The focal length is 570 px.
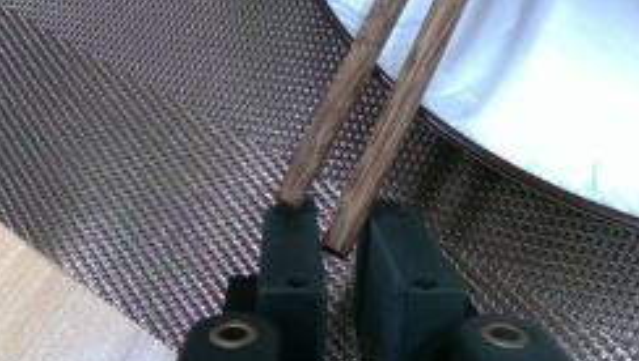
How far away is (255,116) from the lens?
14.0 centimetres

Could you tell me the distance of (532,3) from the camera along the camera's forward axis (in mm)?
134

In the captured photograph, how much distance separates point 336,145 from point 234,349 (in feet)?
0.230

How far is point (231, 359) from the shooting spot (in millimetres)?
66

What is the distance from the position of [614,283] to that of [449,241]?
0.033 m

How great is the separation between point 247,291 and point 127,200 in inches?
2.35

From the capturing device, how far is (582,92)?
12.3cm

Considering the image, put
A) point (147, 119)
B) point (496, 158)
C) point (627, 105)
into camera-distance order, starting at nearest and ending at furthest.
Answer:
point (496, 158) → point (627, 105) → point (147, 119)

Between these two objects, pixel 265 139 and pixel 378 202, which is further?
pixel 265 139

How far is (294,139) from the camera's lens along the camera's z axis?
136 millimetres

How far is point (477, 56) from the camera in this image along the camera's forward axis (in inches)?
5.08

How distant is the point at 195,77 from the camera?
0.480 feet

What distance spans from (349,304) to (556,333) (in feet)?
0.139

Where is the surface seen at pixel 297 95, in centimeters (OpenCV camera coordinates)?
(-0.6, -2.0, 14.0)

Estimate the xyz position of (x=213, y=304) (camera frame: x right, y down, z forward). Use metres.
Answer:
(-0.023, 0.027, 0.122)

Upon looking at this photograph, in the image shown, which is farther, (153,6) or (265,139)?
(153,6)

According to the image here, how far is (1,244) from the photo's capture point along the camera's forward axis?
0.135m

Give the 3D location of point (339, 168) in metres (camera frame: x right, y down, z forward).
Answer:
(0.004, -0.002, 0.122)

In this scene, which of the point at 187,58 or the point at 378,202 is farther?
the point at 187,58

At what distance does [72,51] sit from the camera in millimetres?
155

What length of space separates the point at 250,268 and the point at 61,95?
0.241ft

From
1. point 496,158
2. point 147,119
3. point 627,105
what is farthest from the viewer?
point 147,119
